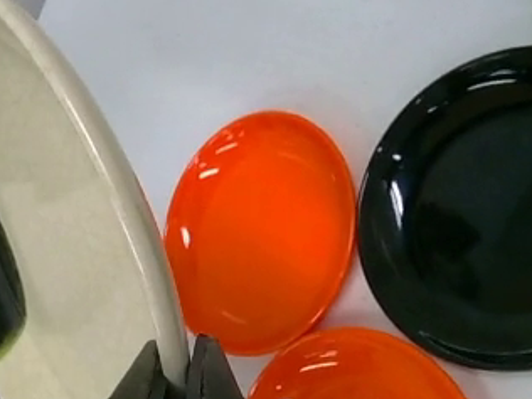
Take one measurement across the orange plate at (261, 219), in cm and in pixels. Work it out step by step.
Actual span ≈ 14.7 cm
Edge pixels: (260, 113), (260, 352)
Span in the image = 352 − 113 = 239 px
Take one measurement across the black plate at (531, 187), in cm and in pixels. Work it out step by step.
Actual span ≈ 14.5 cm
Edge pixels: (527, 47), (527, 367)
Span in the image = 367 − 47 = 320 px
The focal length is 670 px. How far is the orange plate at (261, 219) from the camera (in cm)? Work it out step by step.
Distance = focal length × actual span ÷ span in the image = 670 × 14.7 ÷ 239 = 41.2 cm
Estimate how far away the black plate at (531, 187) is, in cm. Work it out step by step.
Distance = focal length × actual span ÷ span in the image = 670 × 14.5 ÷ 320 = 30.4 cm
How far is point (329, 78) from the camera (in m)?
0.399
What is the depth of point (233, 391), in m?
0.109
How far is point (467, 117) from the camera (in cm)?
32.5
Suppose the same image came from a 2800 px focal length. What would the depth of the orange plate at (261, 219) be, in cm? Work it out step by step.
Distance = focal length × actual span ÷ span in the image = 2800 × 14.7 ÷ 239 = 172.2 cm
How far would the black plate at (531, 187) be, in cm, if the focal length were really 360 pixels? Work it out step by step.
Distance = focal length × actual span ÷ span in the image = 360 × 14.5 ÷ 320 = 16.3 cm
